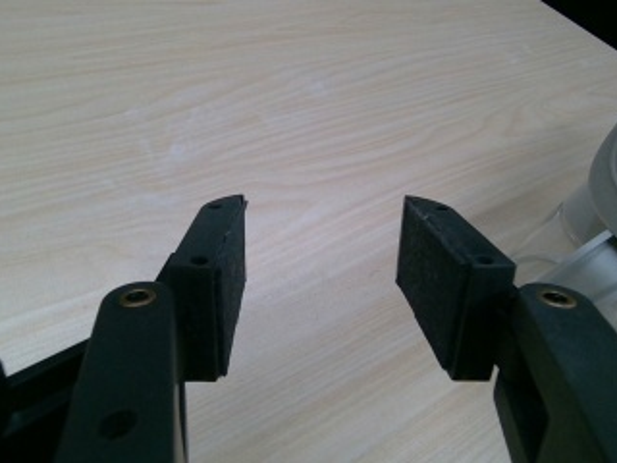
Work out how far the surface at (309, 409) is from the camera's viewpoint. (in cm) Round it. 19 centimetres from the camera.
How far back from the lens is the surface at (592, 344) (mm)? I'd say 63 millimetres.
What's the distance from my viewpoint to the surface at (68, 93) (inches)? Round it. Somewhere near 11 inches.
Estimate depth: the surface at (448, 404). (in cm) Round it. The depth is 20 centimetres.
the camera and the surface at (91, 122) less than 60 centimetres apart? Yep
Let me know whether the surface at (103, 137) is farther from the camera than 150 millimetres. Yep
